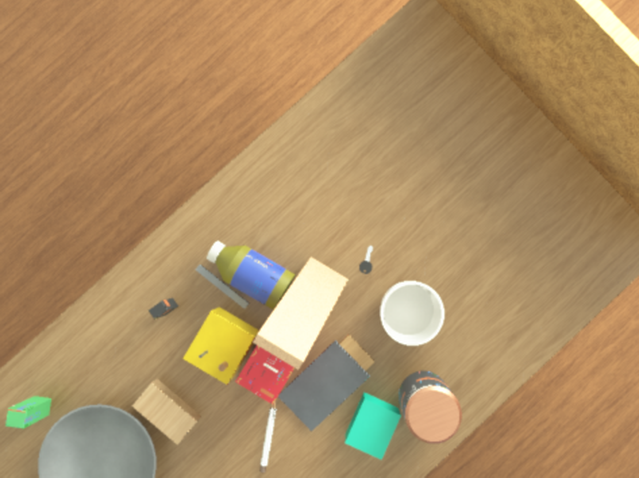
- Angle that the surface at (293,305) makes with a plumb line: 33 degrees
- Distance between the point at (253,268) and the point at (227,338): 0.104m
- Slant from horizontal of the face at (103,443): 0 degrees
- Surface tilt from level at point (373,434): 0 degrees
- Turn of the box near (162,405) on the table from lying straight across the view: 40 degrees
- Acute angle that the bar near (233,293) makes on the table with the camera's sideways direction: 38 degrees
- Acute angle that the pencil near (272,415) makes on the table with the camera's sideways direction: 81 degrees
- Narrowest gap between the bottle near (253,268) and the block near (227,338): 0.041m
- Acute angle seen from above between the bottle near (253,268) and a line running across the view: 30 degrees
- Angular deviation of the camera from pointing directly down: 3 degrees
